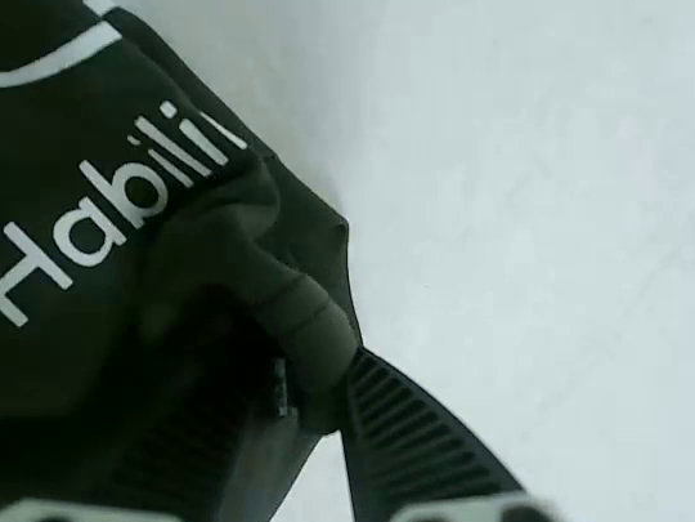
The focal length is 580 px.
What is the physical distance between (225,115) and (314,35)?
0.028m

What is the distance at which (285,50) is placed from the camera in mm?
139

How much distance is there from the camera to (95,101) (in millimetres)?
124

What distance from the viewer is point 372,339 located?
0.545 ft

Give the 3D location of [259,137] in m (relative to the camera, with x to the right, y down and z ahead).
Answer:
(-0.022, -0.031, 0.145)

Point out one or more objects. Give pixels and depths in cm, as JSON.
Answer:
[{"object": "black shirt", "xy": [71, 147], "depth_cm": 12.5}]

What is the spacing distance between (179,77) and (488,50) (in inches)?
2.89

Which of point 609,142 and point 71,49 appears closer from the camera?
point 71,49

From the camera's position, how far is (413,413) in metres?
0.104

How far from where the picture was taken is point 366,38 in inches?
5.48

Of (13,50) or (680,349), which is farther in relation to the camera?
(680,349)

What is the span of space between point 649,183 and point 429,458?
10.5cm

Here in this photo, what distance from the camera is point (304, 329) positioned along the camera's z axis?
0.120 m

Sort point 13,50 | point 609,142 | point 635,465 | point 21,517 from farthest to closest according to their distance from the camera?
point 635,465
point 609,142
point 13,50
point 21,517

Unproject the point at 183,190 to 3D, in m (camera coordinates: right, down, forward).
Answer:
(-0.037, -0.016, 0.130)

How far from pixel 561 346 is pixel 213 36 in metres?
0.126

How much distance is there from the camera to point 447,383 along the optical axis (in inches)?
6.78

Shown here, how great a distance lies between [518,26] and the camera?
140 millimetres
